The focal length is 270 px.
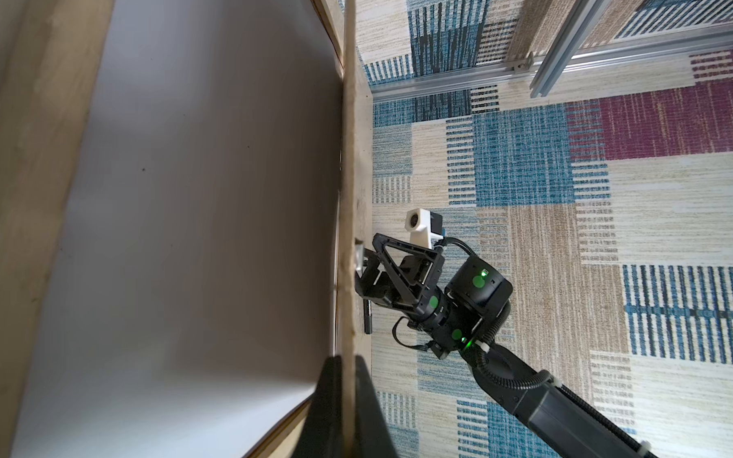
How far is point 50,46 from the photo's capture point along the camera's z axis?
0.256ft

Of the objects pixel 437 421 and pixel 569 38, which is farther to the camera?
pixel 437 421

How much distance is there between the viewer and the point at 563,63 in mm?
522

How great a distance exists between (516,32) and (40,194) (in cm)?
73.6

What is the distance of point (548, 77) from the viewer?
0.568 m

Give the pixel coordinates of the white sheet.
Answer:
[201,191]

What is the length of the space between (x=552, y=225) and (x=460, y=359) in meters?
0.344

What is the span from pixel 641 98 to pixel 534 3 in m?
0.317

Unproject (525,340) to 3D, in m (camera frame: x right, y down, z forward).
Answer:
(0.337, 0.220, 0.627)

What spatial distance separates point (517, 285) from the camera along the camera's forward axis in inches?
25.12

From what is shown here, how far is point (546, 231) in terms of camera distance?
633 mm

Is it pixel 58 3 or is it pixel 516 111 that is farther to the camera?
pixel 516 111

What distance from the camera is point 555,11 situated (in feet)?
1.703

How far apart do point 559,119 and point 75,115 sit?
79.6cm

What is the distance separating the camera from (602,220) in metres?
0.610

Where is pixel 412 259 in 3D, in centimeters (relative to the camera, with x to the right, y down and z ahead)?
(5.4, 3.5, 34.4)

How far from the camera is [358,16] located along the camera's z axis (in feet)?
1.659

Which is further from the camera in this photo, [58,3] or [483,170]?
[483,170]
